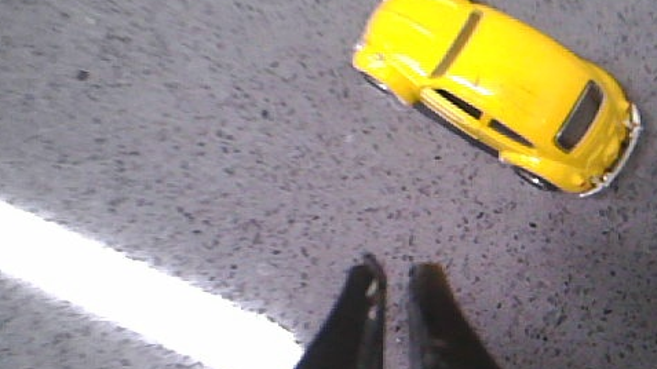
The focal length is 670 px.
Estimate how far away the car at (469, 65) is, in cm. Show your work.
Actual span: about 10.8 cm
Edge pixels: (377, 7), (624, 163)
Span in pixels = sqrt((624 - 377)^2 + (163 - 7)^2) = 292 px
Depth = focal length * actual span / span in pixels = 670 * 10.8 / 292 = 24.8 cm
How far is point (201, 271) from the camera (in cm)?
25.8
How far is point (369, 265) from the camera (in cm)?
25.5
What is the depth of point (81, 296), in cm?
25.8
